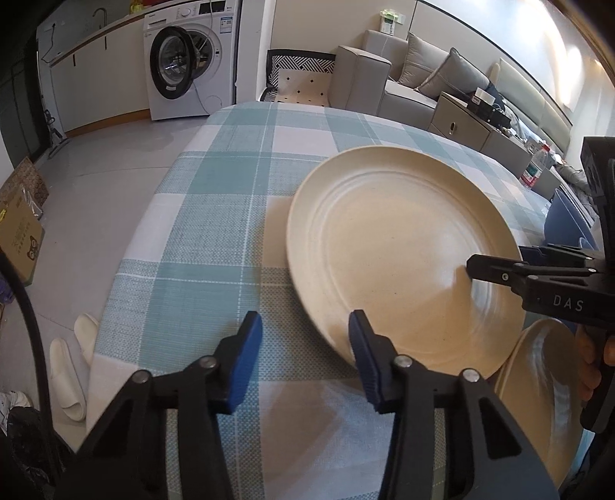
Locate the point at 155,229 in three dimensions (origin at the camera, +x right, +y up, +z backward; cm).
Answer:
(-11.8, 2.0, -15.7)

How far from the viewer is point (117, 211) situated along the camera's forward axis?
0.738 meters

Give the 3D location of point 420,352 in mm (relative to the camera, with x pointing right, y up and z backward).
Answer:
(72, -61, -126)

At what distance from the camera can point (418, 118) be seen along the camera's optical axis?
1.058 meters

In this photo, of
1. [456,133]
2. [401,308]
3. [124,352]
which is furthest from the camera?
[456,133]

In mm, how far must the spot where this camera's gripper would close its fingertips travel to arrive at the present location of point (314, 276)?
26

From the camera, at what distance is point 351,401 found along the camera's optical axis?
110mm

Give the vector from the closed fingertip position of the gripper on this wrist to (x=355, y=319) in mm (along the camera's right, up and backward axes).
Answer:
(24, 5, 26)

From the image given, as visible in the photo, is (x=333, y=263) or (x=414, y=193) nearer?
(x=333, y=263)

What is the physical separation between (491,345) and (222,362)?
171mm

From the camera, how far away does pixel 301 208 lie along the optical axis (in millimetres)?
156

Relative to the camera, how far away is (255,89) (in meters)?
1.186

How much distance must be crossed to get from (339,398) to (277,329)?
0.054m

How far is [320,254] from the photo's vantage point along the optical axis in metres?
0.154

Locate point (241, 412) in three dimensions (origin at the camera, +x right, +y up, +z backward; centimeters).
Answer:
(-3.3, -8.1, -9.9)

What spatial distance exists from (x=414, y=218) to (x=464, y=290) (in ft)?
0.244

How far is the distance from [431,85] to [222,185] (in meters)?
1.695

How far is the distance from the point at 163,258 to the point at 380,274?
152 millimetres

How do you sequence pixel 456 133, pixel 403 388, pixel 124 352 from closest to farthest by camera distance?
pixel 403 388
pixel 124 352
pixel 456 133

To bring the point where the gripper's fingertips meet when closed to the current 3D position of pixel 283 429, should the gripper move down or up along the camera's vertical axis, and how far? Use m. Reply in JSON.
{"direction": "down", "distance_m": 0.055}

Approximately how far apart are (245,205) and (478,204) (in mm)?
221

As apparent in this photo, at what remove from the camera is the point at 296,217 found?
0.489 feet

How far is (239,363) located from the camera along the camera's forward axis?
7.8 centimetres

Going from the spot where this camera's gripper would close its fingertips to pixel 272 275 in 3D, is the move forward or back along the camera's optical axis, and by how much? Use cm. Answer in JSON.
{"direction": "forward", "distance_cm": 2.0}

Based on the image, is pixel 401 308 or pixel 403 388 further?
pixel 401 308

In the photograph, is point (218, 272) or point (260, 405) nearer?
point (260, 405)

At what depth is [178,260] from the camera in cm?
14.6
